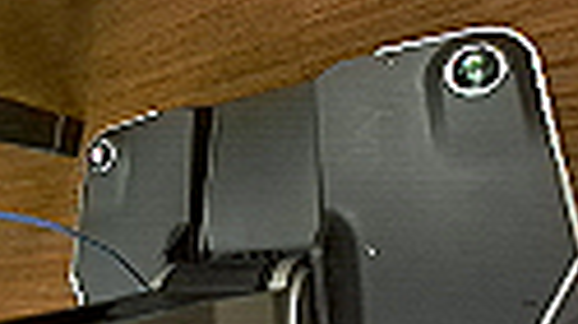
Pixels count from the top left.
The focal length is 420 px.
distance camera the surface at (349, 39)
65.7 cm
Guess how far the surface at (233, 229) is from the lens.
55.8 cm
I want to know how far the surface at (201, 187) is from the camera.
58.7 cm
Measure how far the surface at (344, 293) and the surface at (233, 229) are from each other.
18.3 cm
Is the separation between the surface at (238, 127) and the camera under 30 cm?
nope
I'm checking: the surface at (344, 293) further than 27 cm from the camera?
yep
